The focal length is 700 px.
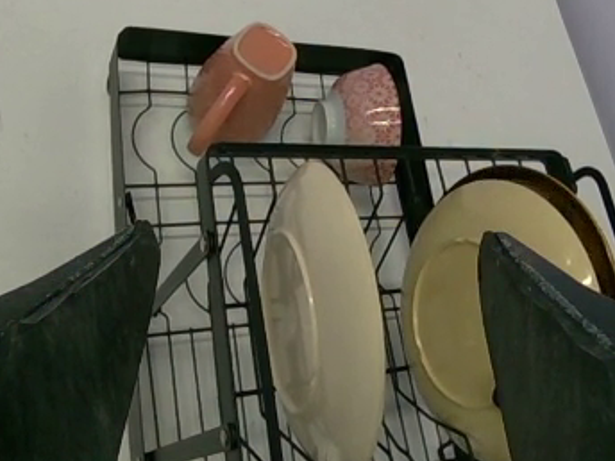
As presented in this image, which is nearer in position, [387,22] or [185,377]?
[185,377]

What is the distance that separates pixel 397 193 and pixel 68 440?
2.027ft

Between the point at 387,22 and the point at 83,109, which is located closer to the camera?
the point at 83,109

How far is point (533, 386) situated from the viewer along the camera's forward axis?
0.109 meters

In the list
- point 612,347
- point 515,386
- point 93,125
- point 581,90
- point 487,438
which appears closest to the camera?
point 612,347

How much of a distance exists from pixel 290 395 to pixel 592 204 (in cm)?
64.1

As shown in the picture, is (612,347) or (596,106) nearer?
(612,347)

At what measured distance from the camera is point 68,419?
0.109m

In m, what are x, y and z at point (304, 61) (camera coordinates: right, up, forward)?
(-0.002, 0.167, 0.680)

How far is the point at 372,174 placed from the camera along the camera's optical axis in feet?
2.084

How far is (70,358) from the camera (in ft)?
0.355

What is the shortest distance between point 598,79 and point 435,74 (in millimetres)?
310

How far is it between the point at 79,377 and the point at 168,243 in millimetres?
491

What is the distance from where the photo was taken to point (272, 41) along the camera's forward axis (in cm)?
56.3

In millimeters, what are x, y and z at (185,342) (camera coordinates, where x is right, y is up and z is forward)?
(-98, -89, 582)

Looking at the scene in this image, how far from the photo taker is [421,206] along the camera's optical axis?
670 mm

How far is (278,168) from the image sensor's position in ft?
2.165

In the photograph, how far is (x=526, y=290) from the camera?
111mm

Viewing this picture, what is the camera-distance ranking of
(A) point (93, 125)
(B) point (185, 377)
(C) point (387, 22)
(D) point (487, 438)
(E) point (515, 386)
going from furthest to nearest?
(C) point (387, 22) > (A) point (93, 125) > (B) point (185, 377) > (D) point (487, 438) > (E) point (515, 386)

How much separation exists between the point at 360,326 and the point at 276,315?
0.215ft

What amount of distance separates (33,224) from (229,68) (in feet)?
0.659

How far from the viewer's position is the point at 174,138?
63.2cm

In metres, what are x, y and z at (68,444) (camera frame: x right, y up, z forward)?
(-0.035, -0.032, 0.109)
